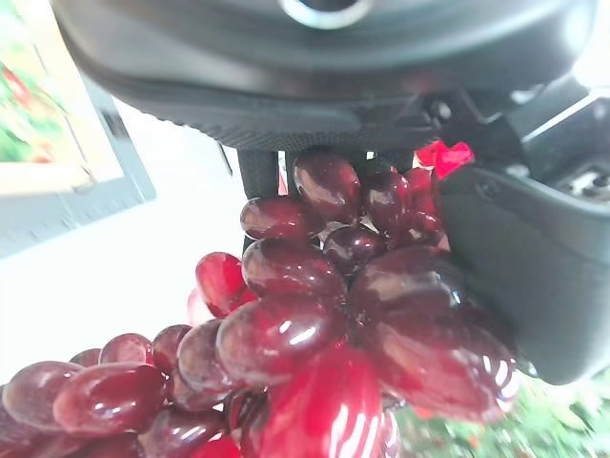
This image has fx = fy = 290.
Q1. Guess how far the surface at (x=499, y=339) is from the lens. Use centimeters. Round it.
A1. 6

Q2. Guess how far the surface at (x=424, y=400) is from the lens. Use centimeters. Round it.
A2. 6

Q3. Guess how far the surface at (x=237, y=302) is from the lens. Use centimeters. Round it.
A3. 8

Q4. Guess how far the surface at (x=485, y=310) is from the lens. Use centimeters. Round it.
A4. 6

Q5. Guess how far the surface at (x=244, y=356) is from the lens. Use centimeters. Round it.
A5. 6

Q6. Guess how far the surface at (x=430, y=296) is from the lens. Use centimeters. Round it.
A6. 6

